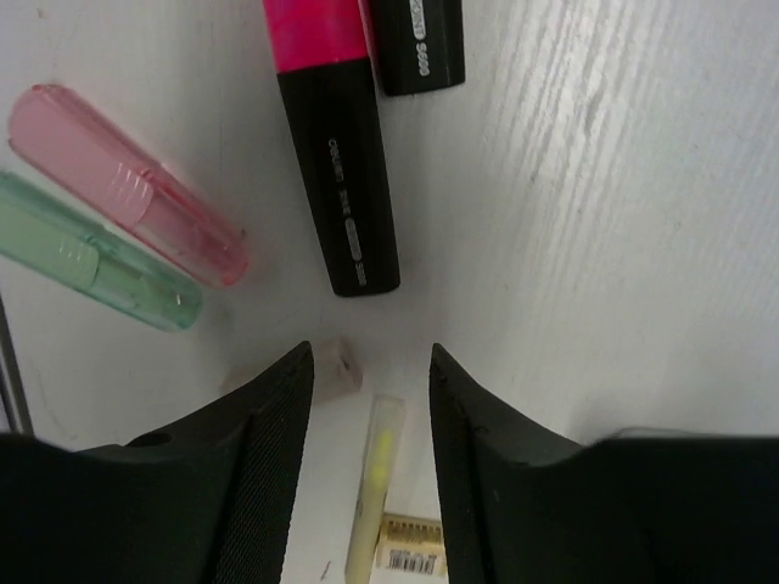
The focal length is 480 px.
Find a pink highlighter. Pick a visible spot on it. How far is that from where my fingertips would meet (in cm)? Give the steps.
Where the fingertips would meet: pixel (369, 352), depth ≈ 14.9 cm
Pink highlighter: pixel (61, 134), depth ≈ 15.1 cm
Ahead = object depth - fingertip depth = 15.1 - 14.9 = 0.2 cm
Right of the fingertips ≈ -9.9 cm
Down from the fingertips ≈ -6.9 cm
Straight-line distance = √(ahead² + right² + down²) = √(0.2² + (-9.9)² + (-6.9)²) = 12.1 cm
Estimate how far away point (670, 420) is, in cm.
18.5
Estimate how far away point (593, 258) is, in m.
0.162
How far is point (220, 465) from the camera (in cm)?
6.7
